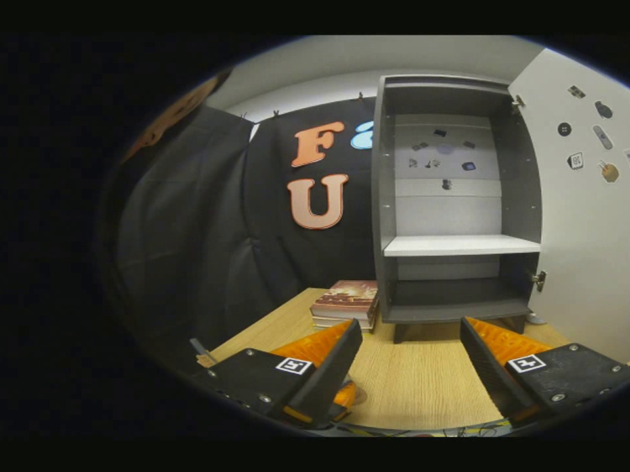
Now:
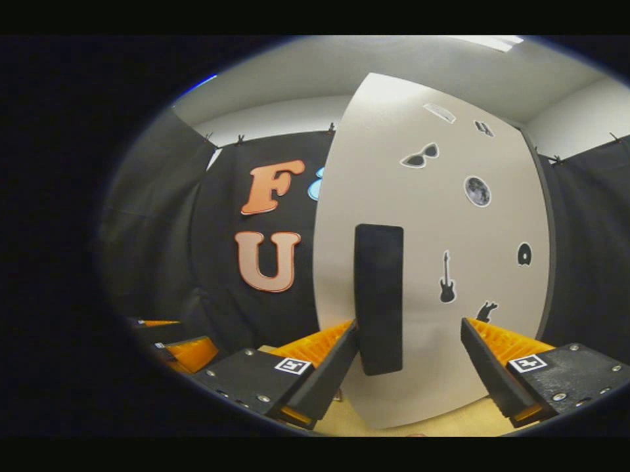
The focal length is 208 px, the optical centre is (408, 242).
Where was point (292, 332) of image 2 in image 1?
[340, 269]
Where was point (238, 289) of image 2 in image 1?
[289, 232]
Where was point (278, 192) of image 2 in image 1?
[324, 146]
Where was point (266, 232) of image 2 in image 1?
[316, 177]
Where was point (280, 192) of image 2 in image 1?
[325, 146]
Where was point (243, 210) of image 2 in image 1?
[293, 163]
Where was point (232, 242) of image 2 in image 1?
[285, 191]
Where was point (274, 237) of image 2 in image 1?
[324, 180]
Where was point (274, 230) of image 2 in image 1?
[324, 174]
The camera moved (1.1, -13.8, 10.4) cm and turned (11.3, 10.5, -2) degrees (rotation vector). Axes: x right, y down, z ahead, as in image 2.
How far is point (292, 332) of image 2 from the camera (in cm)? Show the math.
Same point in image 1: (340, 269)
Lens distortion: too large to triangulate
Depth ≈ 71.7 cm
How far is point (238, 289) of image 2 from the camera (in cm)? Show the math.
Same point in image 1: (289, 232)
Lens distortion: too large to triangulate
Depth ≈ 67.3 cm
